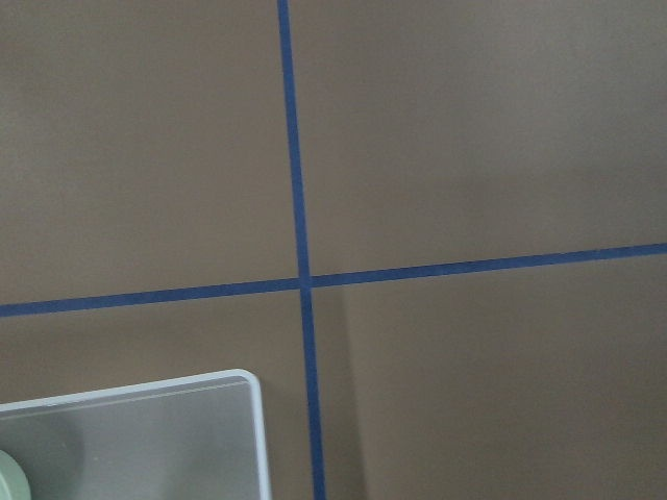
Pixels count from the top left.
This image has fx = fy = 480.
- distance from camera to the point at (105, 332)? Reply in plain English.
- Along the camera's viewing axis, the point at (105, 332) is 40.5 centimetres out.
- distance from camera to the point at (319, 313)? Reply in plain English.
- Along the camera's viewing axis, the point at (319, 313) is 41.9 centimetres out.
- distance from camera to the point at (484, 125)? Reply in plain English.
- Along the camera's viewing axis, the point at (484, 125) is 45.6 centimetres out.
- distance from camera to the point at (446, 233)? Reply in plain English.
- Along the camera's viewing axis, the point at (446, 233) is 43.7 centimetres out.
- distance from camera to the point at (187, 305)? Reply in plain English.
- Along the camera's viewing axis, the point at (187, 305) is 41.3 centimetres out.
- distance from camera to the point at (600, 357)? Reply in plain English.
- Along the camera's viewing axis, the point at (600, 357) is 42.7 centimetres out.
